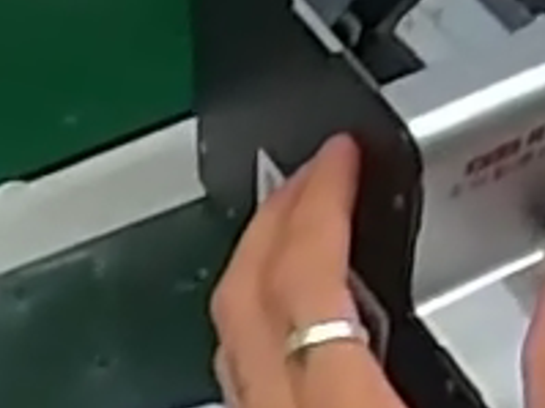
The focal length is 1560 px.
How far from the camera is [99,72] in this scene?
1.042m

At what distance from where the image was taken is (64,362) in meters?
0.513

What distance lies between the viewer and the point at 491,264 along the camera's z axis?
1.444 feet

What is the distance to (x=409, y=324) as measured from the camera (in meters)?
0.432

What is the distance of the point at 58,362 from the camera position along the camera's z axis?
51.3cm

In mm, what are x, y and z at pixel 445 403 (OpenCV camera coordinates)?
(47, 54, 429)

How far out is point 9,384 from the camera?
1.657 ft

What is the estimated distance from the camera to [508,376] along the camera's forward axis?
1.395 feet

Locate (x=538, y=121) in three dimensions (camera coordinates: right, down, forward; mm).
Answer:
(69, -22, 410)

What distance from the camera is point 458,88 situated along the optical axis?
0.402 metres

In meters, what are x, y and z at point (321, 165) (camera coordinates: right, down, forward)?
(0.013, -0.010, 0.411)

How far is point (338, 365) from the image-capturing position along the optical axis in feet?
1.225
